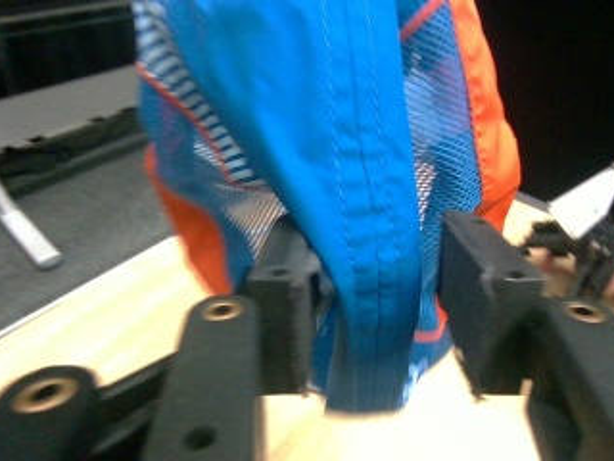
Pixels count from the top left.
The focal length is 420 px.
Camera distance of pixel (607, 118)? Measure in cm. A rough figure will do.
91 cm
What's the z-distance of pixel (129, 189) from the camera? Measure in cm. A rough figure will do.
176 cm
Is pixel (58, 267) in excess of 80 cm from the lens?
yes
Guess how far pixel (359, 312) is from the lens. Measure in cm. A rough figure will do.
10 cm
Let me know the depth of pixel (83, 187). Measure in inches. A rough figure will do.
70 in
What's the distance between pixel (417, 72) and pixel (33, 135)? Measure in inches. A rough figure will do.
70 in
